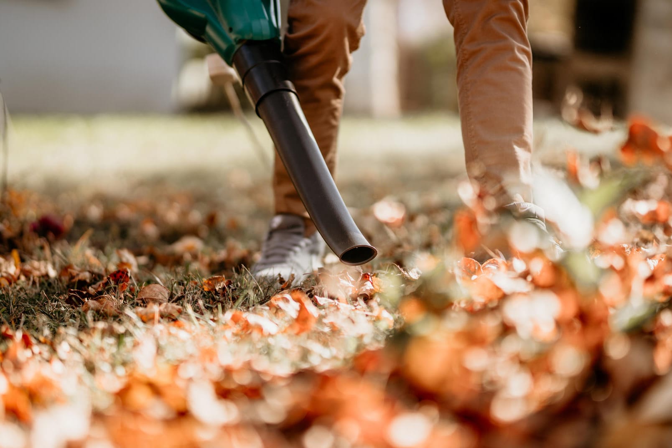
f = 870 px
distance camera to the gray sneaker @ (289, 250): 2.2 metres
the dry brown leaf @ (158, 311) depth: 1.8 metres
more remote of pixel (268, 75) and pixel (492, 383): pixel (268, 75)
